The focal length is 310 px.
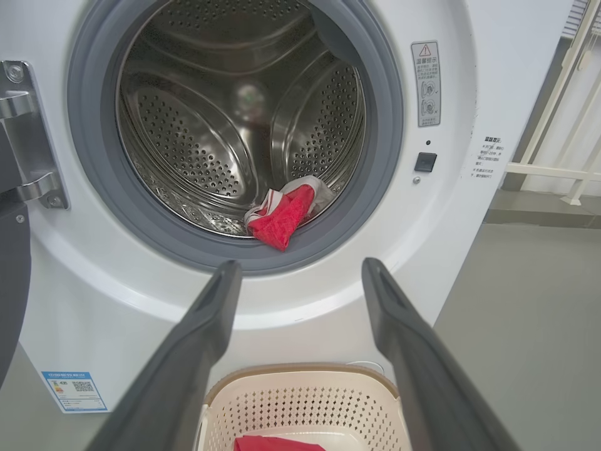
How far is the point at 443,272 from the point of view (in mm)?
426

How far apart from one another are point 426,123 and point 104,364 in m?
0.533

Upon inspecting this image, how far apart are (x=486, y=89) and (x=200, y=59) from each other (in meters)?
0.502

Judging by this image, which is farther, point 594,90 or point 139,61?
point 594,90

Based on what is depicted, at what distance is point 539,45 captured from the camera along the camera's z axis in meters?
0.297

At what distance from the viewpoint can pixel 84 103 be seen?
284mm

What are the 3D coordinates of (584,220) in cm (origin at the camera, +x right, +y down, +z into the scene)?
(139.5, -2.8, 145.7)

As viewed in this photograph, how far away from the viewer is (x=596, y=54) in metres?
1.312

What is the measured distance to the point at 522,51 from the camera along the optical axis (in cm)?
29.8

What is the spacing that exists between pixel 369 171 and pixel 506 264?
3.360 feet

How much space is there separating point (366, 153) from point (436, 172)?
0.286 feet

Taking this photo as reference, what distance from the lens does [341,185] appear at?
0.419 meters

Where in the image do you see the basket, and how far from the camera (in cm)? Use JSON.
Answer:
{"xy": [300, 401], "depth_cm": 50.0}

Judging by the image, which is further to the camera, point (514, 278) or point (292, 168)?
point (514, 278)

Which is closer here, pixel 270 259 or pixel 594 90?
pixel 270 259

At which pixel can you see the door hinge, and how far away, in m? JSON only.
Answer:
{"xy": [18, 131], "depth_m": 0.273}

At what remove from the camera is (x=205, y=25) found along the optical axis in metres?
0.559

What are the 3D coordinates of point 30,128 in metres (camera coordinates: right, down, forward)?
(-0.251, -0.091, 0.280)

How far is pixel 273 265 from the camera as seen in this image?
40.5 centimetres
